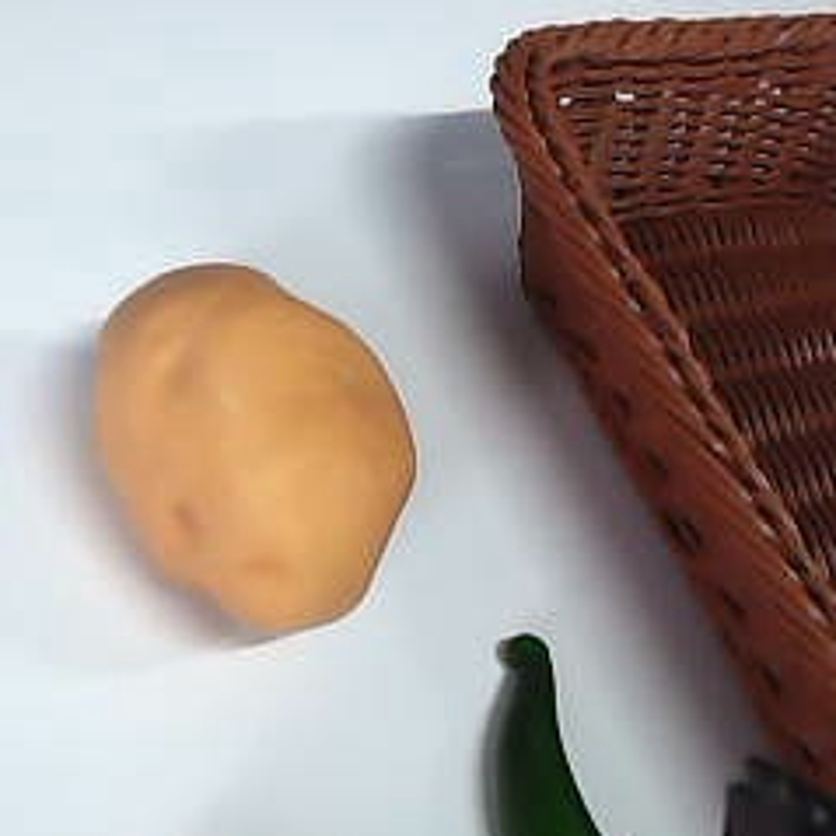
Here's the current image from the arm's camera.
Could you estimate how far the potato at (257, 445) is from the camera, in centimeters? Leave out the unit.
32.7
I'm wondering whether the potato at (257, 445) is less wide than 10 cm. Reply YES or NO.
YES
